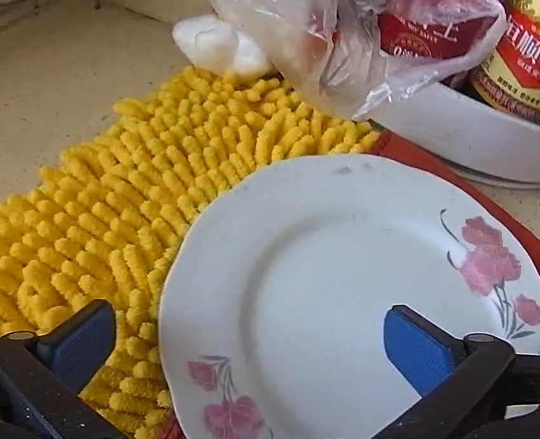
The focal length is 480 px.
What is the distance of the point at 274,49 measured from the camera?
21.5 centimetres

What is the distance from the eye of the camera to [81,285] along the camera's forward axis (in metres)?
0.175

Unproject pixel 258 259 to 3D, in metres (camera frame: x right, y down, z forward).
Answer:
(-0.005, 0.016, 0.192)

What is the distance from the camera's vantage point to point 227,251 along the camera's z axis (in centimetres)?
18.8

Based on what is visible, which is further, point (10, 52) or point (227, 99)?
point (10, 52)

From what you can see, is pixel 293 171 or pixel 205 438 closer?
pixel 205 438

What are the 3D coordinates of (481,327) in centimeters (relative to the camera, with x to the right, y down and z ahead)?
(9.4, 4.8, 19.3)

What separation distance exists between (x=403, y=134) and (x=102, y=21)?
0.763 feet

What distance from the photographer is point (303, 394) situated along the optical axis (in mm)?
166

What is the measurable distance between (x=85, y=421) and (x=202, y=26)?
24.0 centimetres

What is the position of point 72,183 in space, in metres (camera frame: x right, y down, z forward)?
(-0.090, -0.016, 0.205)

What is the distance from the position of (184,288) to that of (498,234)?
15.1 centimetres

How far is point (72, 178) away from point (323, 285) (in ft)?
0.401

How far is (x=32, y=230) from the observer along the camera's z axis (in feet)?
0.606

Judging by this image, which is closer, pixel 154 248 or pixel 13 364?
pixel 13 364

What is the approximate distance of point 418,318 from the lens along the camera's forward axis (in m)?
0.132

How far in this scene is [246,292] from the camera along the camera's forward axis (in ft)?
0.600

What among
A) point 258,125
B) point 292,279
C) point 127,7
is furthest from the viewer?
point 127,7

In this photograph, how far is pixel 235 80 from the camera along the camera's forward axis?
0.265m

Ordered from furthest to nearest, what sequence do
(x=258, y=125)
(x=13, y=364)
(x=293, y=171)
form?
(x=258, y=125)
(x=293, y=171)
(x=13, y=364)

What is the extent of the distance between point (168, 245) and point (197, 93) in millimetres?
94

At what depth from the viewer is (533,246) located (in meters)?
0.243

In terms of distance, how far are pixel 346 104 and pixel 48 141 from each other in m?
0.163
